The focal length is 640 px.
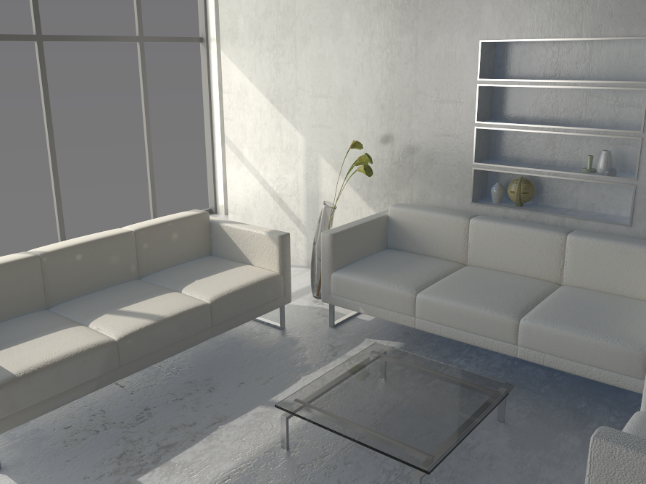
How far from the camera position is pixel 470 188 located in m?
4.03

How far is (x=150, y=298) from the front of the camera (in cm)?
335

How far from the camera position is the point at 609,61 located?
357 cm

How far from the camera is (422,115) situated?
4123 mm

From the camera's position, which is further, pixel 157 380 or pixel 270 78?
pixel 270 78

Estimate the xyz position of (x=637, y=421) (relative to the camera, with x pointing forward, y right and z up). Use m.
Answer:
(2.24, 1.08, -0.62)

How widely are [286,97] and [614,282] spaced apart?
262 cm

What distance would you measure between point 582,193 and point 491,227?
600 mm

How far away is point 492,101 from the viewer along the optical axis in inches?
159

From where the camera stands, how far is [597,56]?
3607 mm

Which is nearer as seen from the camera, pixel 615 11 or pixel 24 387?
pixel 24 387

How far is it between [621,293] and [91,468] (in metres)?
2.69

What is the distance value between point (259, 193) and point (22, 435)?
2787 millimetres

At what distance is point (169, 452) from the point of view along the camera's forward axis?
2.70 meters

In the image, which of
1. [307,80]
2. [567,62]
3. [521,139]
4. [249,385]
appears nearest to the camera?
[249,385]

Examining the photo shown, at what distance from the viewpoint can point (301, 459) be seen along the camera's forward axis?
8.72ft

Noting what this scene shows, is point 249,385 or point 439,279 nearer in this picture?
point 249,385

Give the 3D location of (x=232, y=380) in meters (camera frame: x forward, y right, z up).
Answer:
(3.29, -0.46, -0.71)

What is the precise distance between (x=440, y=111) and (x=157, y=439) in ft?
8.34

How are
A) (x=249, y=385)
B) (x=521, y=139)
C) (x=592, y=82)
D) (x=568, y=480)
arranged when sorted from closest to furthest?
(x=568, y=480), (x=249, y=385), (x=592, y=82), (x=521, y=139)

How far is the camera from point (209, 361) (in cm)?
349

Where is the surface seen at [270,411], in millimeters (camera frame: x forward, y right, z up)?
(3010, -244, -790)

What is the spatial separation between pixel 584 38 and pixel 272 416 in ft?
8.28
